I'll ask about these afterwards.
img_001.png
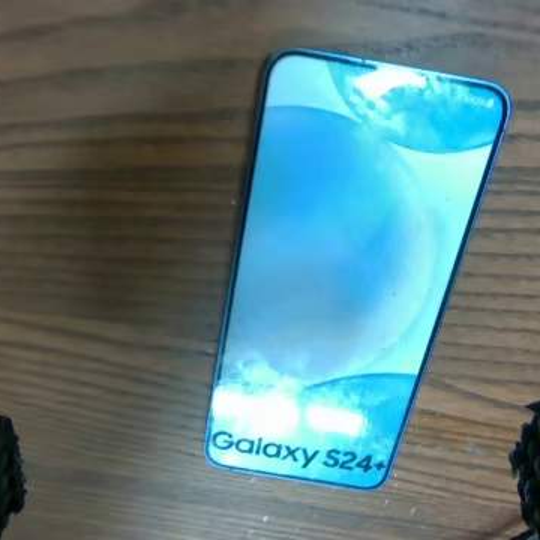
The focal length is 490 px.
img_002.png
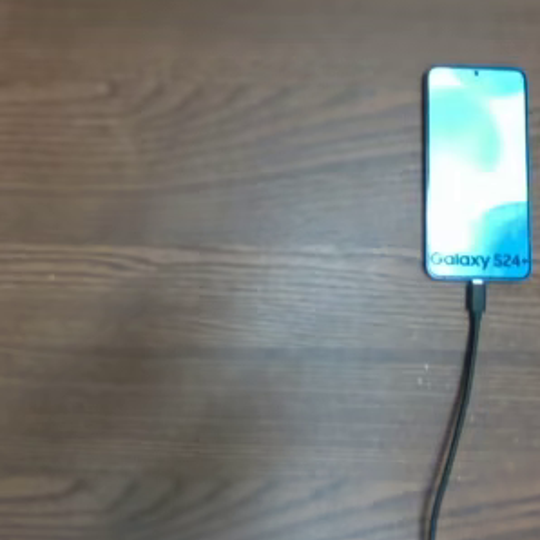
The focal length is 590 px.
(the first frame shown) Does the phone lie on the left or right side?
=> right
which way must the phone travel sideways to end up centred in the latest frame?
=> left
